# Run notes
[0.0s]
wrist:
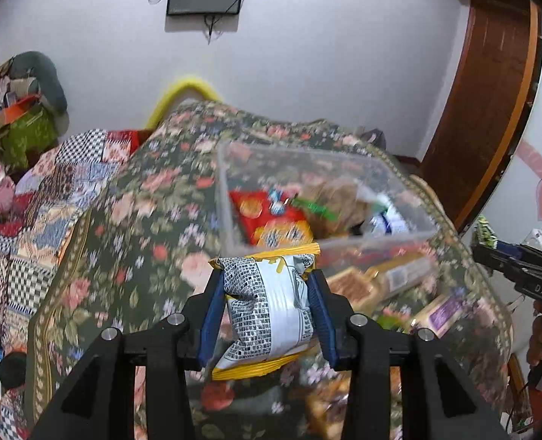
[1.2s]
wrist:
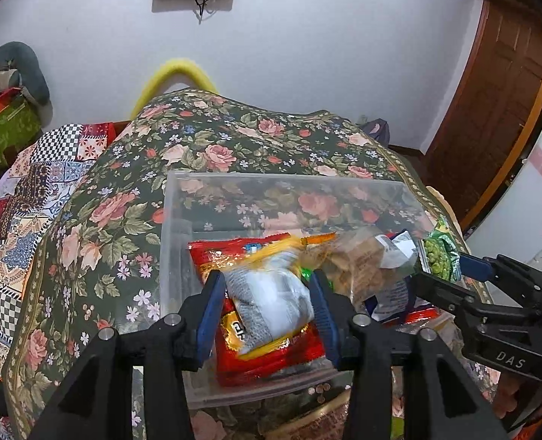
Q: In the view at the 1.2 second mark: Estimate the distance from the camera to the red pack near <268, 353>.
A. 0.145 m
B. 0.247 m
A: A.
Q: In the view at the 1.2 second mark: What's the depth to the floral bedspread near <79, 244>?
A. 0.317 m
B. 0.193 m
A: B.
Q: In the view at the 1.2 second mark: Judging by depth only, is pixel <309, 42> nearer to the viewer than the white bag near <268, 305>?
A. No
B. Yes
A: A.
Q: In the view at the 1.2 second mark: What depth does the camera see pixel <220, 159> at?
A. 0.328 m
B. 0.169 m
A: A.
